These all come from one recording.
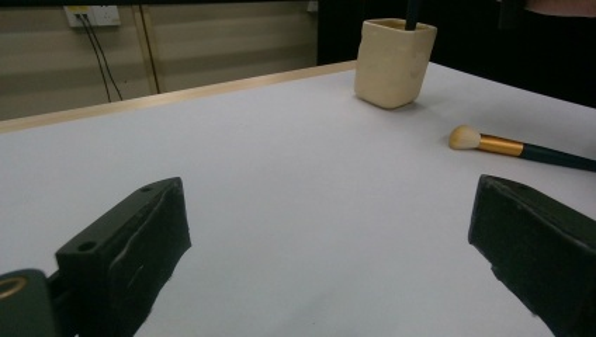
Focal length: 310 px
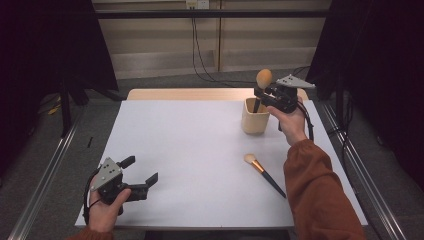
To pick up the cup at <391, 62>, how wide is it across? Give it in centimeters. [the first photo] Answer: 9.4 cm
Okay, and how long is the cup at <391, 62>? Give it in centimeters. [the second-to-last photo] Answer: 13.4 cm
